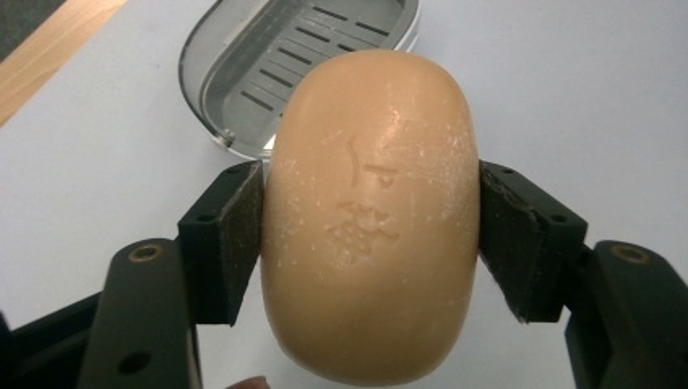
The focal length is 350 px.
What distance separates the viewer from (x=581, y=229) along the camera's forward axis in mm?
70

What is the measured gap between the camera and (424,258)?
3.06 inches

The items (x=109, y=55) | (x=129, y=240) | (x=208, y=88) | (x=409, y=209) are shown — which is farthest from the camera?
(x=109, y=55)

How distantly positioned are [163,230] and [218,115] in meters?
0.082

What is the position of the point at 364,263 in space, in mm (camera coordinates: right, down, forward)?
(4, 15, 76)

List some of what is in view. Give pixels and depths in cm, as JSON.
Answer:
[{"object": "empty slotted soap dish", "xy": [244, 73], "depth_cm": 19.4}]

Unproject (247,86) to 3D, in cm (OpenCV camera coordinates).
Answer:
(-5.2, -5.8, 18.9)

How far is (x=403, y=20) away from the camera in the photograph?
0.566 ft

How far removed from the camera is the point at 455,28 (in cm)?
22.5

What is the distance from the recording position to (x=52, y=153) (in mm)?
222

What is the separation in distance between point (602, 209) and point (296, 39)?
0.646 feet

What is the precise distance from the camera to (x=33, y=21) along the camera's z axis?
97.5 cm

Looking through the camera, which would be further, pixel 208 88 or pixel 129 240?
pixel 129 240

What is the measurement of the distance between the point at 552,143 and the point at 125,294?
221 millimetres

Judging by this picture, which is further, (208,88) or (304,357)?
(208,88)

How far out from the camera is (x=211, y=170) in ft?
0.699

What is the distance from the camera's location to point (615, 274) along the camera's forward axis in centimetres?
6.4

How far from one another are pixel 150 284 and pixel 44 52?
11.69 inches
